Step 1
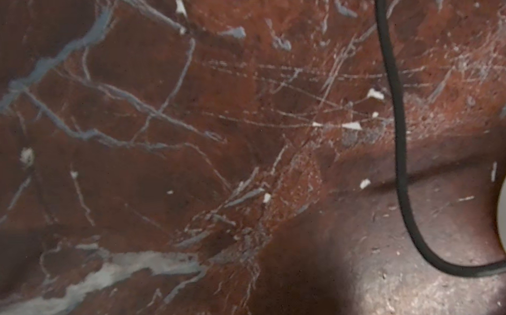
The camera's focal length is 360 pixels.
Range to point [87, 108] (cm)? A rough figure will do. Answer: The depth at point [87, 108] is 11 centimeters.
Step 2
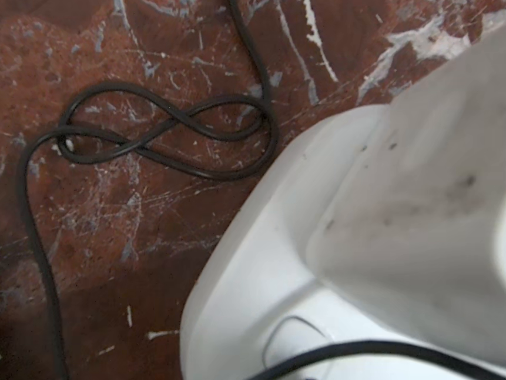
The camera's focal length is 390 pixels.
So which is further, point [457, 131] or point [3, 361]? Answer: Of point [457, 131] and point [3, 361], the one sitting further away is point [3, 361].
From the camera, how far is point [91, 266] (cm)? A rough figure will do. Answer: The camera is separated from point [91, 266] by 12 centimeters.
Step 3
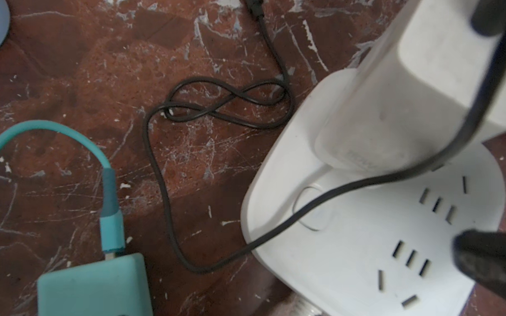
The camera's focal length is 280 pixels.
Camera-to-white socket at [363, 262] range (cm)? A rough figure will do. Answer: Along the camera's viewing axis, the white socket at [363, 262] is 12 centimeters out.
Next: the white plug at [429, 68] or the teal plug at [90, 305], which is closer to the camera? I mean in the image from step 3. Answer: When the white plug at [429, 68] and the teal plug at [90, 305] are compared by distance to the camera, the closer is the white plug.
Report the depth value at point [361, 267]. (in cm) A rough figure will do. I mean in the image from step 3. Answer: The estimated depth of point [361, 267] from the camera is 12 centimeters.
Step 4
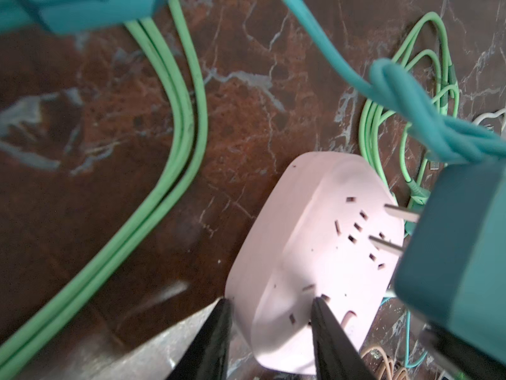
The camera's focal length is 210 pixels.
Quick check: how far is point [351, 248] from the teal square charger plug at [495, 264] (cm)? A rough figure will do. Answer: The estimated distance from the teal square charger plug at [495, 264] to point [351, 248] is 6 centimeters.
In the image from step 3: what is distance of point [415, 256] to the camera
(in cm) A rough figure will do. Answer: The distance between the camera and point [415, 256] comes out to 12 centimeters.
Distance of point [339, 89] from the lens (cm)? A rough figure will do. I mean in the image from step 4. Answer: The range from the camera to point [339, 89] is 12 centimeters.
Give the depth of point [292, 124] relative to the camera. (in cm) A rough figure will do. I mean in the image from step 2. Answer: The camera sees point [292, 124] at a depth of 14 centimeters.
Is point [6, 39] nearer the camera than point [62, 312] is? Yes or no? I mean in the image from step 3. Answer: no
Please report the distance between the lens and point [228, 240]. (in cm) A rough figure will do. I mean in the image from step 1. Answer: Point [228, 240] lies at roughly 11 centimeters from the camera.
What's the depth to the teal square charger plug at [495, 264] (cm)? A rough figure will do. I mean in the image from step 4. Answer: The teal square charger plug at [495, 264] appears at a camera distance of 4 centimeters.
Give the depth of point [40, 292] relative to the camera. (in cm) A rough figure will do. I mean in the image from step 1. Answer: Point [40, 292] is at a depth of 12 centimeters.
